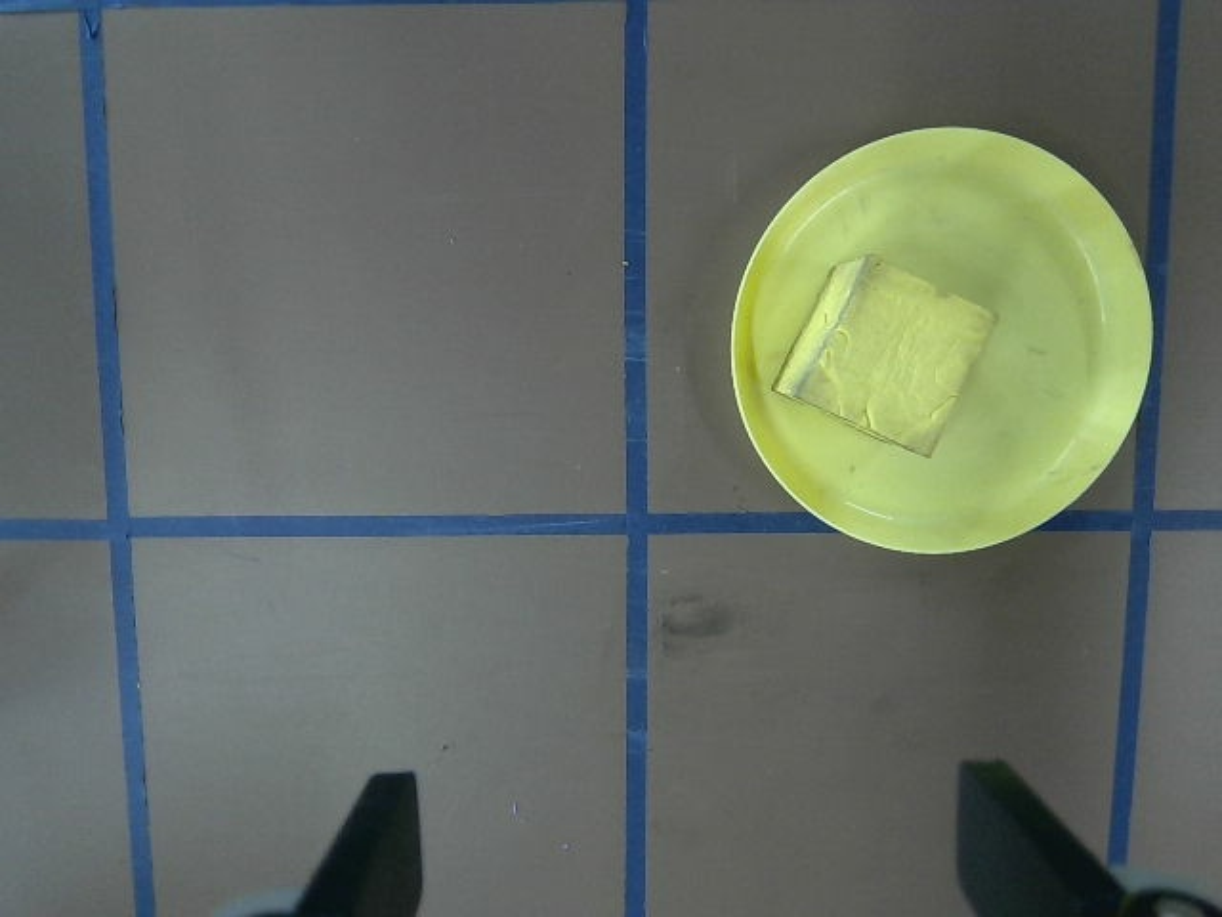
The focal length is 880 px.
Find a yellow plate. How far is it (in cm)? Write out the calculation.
Location: (978, 211)
Endpoints: (790, 492), (1093, 188)
Apparent span = √((1093 − 790)² + (492 − 188)²) = 429 px
True span ≈ 18.4 cm
Depth = focal length × true span ÷ apparent span = 880 × 18.4 ÷ 429 = 37.7 cm
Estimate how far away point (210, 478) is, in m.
0.41
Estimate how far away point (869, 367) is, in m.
0.35
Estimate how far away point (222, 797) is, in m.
0.43
